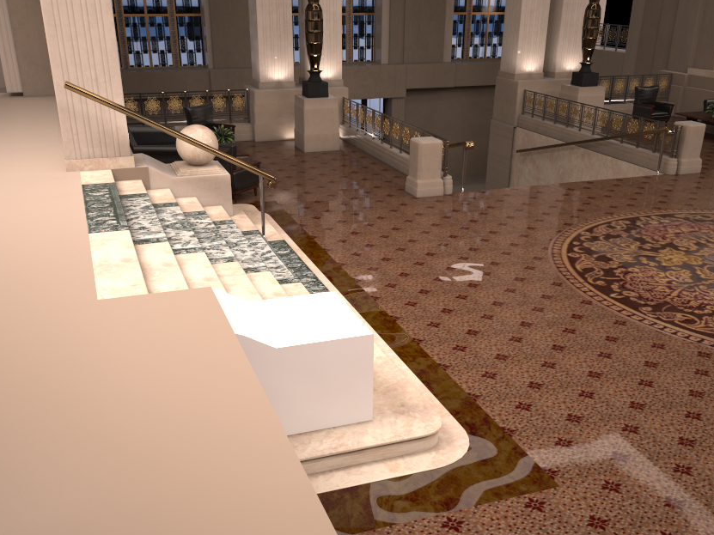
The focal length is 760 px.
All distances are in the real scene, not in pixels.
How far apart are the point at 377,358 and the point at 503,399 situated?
1.06m

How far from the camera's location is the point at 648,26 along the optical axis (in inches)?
798

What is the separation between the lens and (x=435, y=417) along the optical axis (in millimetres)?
5249

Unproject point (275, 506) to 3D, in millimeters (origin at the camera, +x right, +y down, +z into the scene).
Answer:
(-336, 979, 3027)

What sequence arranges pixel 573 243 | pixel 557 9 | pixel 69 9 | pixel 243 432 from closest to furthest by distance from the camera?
pixel 243 432 < pixel 69 9 < pixel 573 243 < pixel 557 9

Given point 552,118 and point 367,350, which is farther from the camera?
point 552,118

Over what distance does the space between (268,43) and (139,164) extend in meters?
7.10

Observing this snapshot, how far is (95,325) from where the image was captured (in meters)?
4.73

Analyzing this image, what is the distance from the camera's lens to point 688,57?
1882 cm

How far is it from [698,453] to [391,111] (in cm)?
1947

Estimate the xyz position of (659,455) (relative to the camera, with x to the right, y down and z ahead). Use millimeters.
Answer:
(2077, 1287, 5075)

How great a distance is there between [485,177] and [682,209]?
1503 cm

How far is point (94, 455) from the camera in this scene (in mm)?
3368

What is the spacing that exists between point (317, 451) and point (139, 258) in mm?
2484

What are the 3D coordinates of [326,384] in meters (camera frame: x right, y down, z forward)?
(-0.20, 0.78, 5.00)

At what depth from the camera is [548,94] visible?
57.4 feet

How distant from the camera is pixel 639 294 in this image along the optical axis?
312 inches

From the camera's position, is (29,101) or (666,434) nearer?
(666,434)

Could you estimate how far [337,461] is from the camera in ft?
16.1

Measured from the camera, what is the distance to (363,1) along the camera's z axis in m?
23.1

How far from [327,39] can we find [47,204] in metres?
9.54

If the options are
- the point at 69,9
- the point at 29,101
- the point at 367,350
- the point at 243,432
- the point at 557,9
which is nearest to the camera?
the point at 243,432
